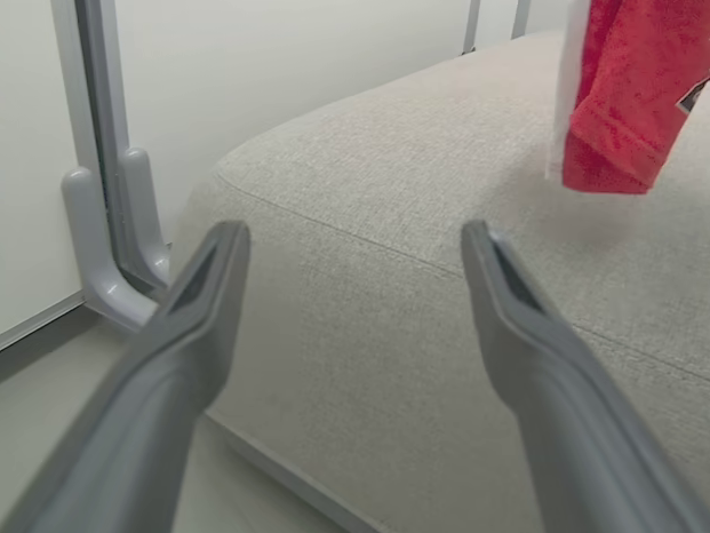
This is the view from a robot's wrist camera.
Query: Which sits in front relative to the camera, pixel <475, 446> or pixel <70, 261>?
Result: pixel <475, 446>
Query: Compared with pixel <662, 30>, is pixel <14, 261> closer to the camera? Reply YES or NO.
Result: NO
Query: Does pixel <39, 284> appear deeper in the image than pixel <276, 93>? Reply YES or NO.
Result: NO
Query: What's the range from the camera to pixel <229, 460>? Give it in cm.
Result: 61.9
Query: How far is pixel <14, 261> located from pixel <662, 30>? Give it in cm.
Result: 65.1
